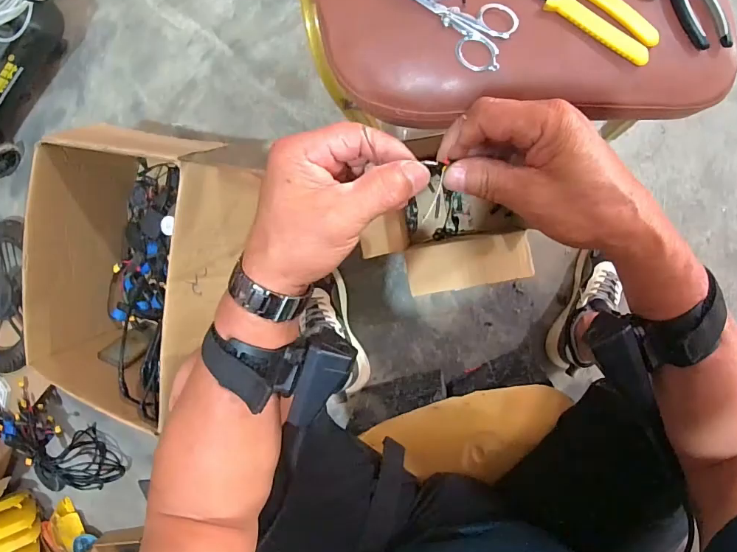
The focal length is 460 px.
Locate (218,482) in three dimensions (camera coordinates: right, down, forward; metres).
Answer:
(-0.110, 0.149, 0.292)

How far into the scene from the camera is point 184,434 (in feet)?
0.955

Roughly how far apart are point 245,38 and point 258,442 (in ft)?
2.536

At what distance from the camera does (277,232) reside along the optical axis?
25.2 centimetres

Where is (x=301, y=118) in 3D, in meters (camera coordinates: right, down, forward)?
(-0.122, -0.286, 0.785)

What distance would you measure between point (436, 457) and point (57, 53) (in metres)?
1.207

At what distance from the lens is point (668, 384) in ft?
0.852

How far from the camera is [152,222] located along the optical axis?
2.596 ft

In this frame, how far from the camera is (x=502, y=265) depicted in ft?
2.169

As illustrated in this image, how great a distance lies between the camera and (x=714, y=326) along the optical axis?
218mm

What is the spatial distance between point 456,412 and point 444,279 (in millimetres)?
216

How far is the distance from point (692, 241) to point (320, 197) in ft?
2.621

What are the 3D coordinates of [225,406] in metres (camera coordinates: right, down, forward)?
(-0.097, 0.088, 0.287)

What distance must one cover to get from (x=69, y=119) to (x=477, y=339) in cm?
105.0

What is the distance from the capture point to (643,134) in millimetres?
680

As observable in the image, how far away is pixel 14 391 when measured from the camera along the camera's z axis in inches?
35.44

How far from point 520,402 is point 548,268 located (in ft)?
1.095

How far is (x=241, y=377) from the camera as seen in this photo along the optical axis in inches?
10.84
